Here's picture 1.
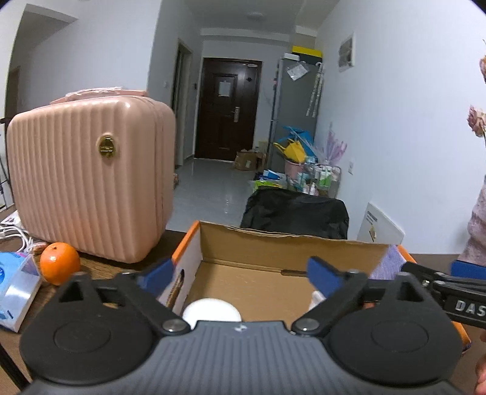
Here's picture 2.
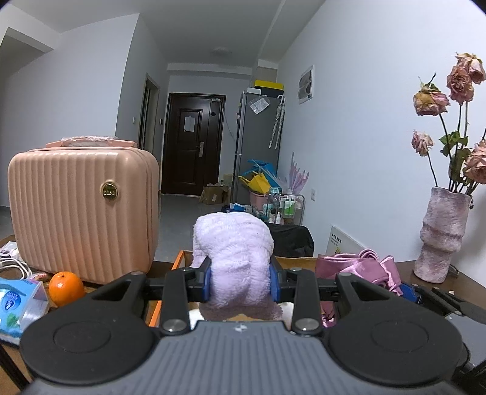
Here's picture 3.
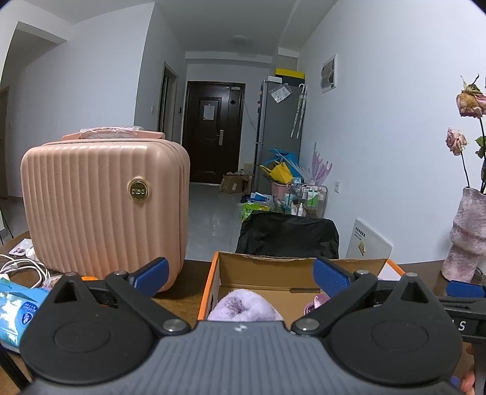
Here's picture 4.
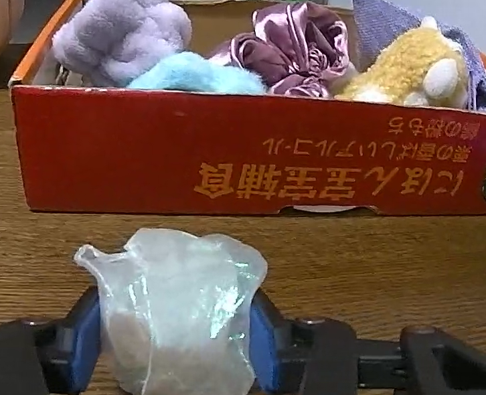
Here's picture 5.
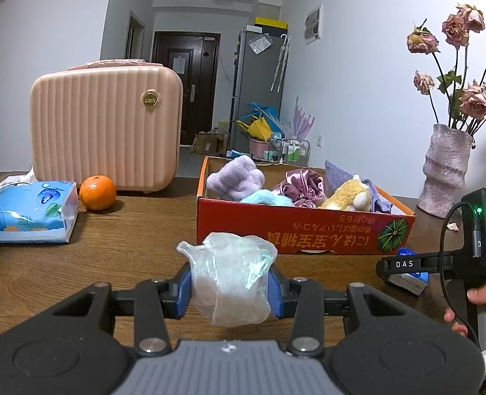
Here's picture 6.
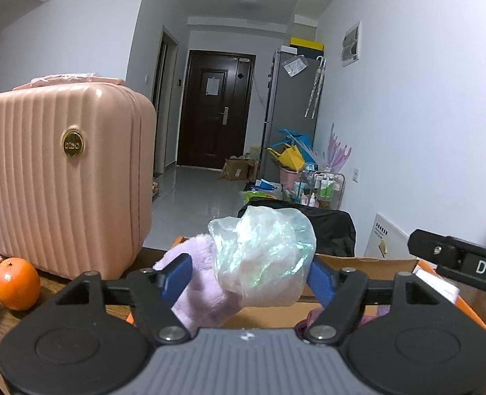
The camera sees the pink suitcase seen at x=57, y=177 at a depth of 21 cm.
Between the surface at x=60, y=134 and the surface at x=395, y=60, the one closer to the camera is the surface at x=60, y=134.
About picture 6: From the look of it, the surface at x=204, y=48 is 393 cm from the camera.
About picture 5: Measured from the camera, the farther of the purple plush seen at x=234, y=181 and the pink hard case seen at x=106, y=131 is the pink hard case.
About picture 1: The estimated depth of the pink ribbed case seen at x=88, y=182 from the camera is 24 cm.
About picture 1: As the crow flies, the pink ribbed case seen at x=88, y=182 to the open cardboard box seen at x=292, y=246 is 29 cm.
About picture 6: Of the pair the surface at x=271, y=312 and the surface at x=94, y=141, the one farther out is the surface at x=271, y=312.
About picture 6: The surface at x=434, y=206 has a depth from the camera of 82 cm.
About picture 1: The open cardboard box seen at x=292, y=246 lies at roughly 32 cm from the camera.
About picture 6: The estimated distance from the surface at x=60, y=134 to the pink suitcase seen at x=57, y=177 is 4 cm.
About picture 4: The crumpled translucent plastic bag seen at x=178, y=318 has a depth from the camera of 13 cm.
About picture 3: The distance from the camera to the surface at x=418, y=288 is 7 cm.
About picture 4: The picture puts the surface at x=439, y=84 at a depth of 25 cm.
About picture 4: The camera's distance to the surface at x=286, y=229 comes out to 26 cm.
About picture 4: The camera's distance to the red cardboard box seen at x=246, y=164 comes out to 24 cm.
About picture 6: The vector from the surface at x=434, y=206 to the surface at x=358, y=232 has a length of 67 cm.
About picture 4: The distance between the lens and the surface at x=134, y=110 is 21 cm.
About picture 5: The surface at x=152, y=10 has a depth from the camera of 343 cm.
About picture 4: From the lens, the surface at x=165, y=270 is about 13 cm away.
